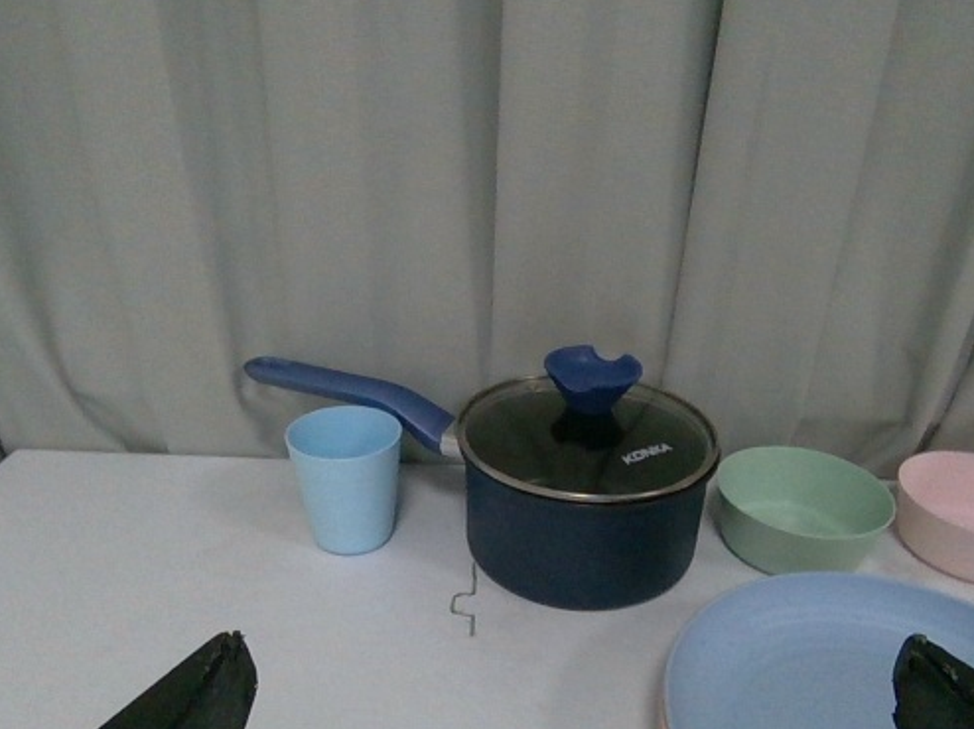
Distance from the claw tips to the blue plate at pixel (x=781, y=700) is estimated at 36.7 cm.
